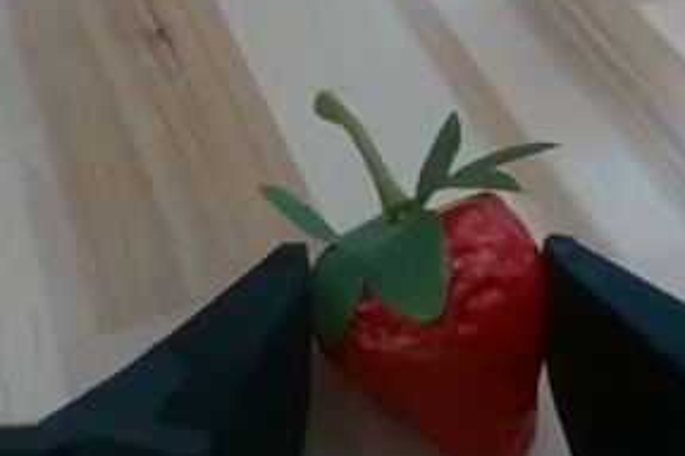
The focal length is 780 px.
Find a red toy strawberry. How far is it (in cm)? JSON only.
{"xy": [426, 278], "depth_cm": 9.0}
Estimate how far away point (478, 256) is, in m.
0.092
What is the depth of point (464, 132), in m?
0.143
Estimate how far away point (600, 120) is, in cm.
14.9
